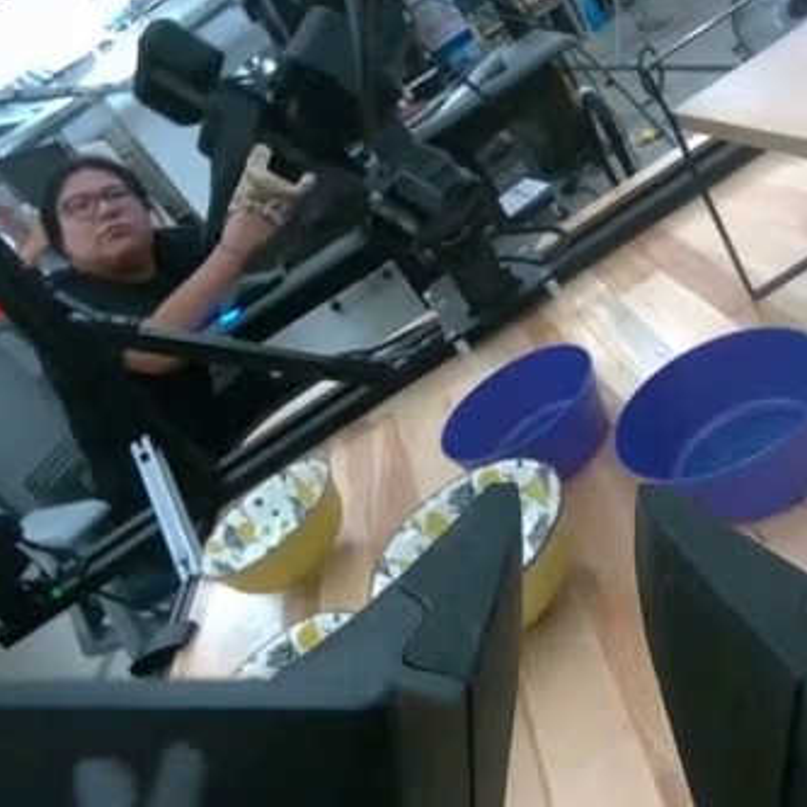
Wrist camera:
To be horizontally centred in the photo, the speckled bowl at (544, 548) would need to move left.
Horizontal centring requires the top blue bowl at (544, 435) to move toward the left.
